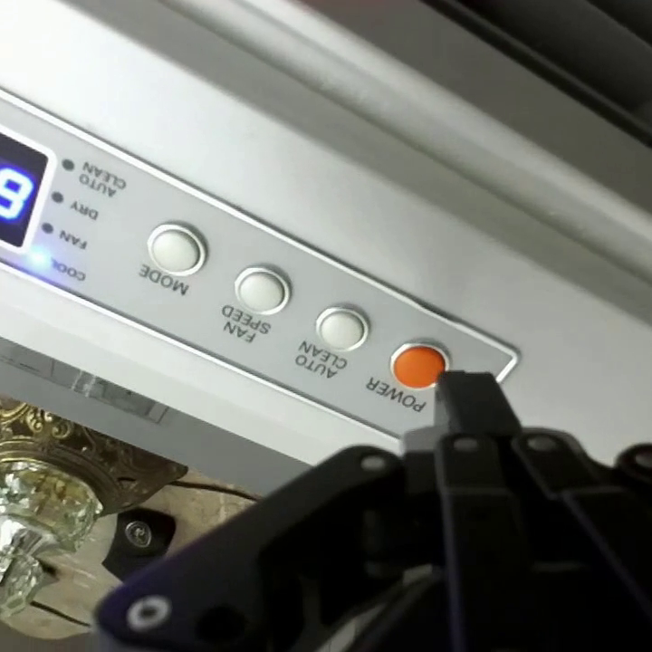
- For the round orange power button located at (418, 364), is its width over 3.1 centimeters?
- no
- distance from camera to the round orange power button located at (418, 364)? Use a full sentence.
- Seen from the camera, the round orange power button located at (418, 364) lies at a depth of 19.7 centimeters.
